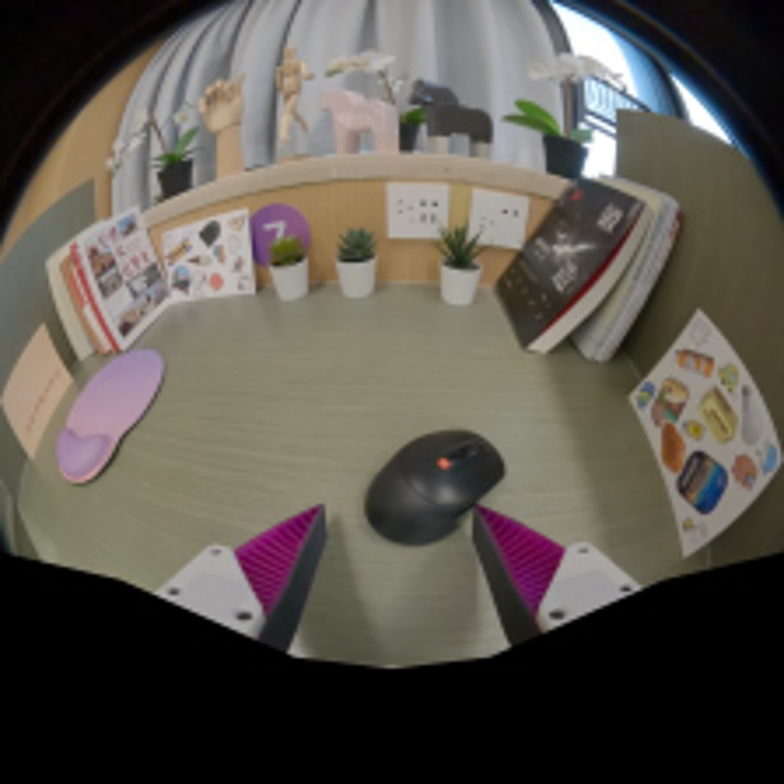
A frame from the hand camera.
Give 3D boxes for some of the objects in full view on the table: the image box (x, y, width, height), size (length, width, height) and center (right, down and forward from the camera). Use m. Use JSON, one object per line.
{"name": "black computer mouse", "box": [364, 430, 140, 116], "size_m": [0.095, 0.059, 0.039], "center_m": [0.029, 0.065, 0.200]}

